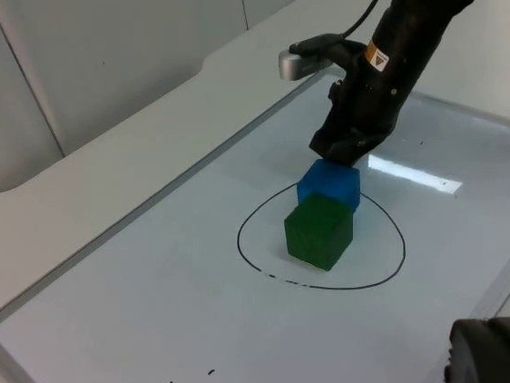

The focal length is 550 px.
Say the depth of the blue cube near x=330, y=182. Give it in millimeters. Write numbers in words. Five hundred fifty-eight millimetres
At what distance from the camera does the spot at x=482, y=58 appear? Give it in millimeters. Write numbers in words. Eight hundred millimetres
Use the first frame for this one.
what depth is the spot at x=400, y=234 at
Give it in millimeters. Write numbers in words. Five hundred sixty-two millimetres
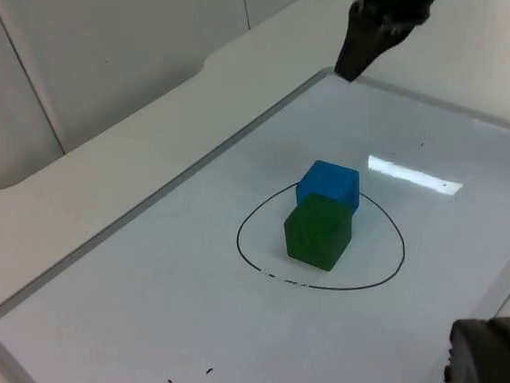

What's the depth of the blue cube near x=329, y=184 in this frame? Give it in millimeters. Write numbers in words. Five hundred fifty-seven millimetres
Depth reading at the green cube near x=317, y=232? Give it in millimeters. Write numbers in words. Five hundred eleven millimetres
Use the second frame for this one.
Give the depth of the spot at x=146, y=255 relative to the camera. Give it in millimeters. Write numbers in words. Five hundred ninety-six millimetres
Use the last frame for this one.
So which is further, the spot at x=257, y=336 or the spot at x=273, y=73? The spot at x=273, y=73
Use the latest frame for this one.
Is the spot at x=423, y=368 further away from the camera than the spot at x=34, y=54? Nope
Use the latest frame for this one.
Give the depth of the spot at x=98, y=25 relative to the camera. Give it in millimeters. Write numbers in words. Seven hundred seventy-three millimetres
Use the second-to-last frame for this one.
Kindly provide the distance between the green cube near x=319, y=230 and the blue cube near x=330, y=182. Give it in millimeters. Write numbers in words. Sixty-six millimetres
